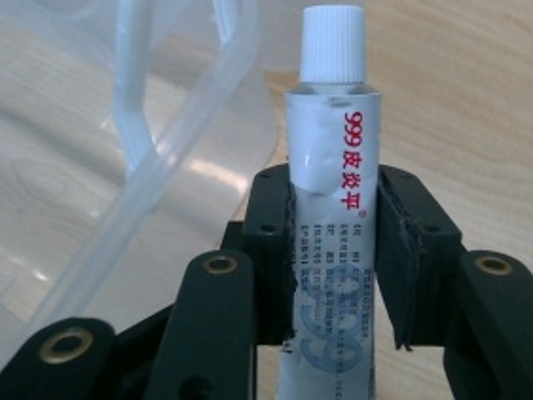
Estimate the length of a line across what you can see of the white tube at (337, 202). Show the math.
Real size ≈ 1.8 cm
Edges: (294, 202), (376, 203)
Size in the image = √((376 - 294)² + (203 - 202)²) = 82 px
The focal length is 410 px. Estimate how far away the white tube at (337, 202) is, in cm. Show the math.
Depth = focal length · real size / size in the image = 410 · 1.8 / 82 = 9.0 cm
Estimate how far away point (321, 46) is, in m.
0.09
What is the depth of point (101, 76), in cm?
27.4
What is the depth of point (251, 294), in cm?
6.5
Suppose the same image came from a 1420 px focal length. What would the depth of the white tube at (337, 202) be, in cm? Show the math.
Depth = focal length · real size / size in the image = 1420 · 1.8 / 82 = 31.2 cm
